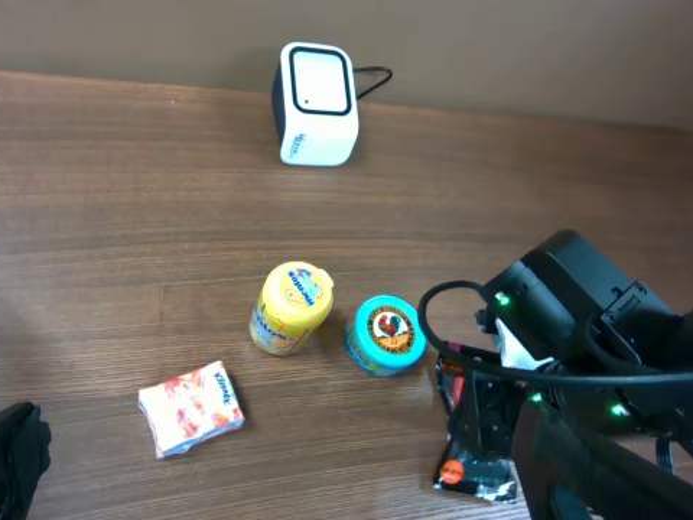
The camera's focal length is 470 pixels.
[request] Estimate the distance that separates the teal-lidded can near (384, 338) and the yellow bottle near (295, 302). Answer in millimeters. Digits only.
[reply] 116
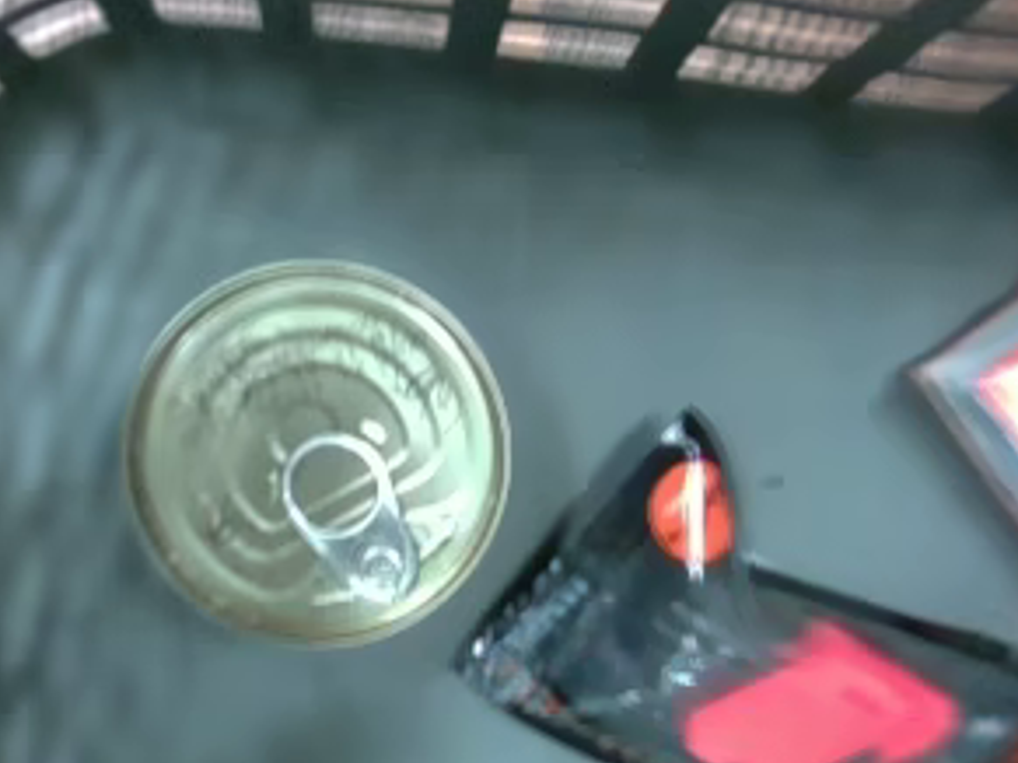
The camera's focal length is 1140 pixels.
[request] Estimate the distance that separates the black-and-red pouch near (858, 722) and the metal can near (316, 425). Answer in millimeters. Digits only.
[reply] 133
